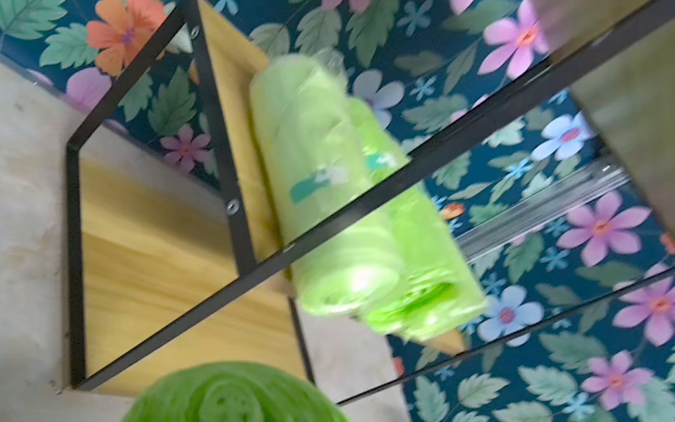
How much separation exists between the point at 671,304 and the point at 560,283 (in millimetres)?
125

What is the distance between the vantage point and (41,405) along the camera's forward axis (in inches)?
9.72

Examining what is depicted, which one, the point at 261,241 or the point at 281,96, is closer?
the point at 261,241

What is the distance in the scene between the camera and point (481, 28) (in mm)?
552

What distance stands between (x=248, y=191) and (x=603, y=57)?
0.149 m

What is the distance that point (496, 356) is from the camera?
76.3 cm

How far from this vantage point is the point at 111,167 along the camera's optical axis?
1.344ft

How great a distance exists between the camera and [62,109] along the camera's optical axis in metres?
0.402

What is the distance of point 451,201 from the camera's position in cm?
75.4

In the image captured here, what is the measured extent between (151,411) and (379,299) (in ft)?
0.617

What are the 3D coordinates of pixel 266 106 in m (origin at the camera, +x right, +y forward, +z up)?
(-0.043, 0.268, 0.054)

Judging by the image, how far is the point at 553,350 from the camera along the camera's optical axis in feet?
2.392

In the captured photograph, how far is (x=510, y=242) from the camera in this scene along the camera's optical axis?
82.0 centimetres

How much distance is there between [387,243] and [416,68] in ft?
1.238

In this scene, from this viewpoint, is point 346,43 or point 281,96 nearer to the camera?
point 281,96

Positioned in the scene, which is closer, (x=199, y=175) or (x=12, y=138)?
(x=12, y=138)

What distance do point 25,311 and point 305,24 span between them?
35.7 centimetres

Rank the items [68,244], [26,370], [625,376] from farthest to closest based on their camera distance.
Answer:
[625,376] → [68,244] → [26,370]

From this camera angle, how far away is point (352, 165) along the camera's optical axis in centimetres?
24.4

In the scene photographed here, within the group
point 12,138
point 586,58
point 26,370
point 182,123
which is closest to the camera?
point 586,58

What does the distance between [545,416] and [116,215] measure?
646 mm

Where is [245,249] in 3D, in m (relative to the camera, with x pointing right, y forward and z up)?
(-0.045, 0.219, -0.018)

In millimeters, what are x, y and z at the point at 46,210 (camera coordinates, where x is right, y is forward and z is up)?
(-229, 329, 2)
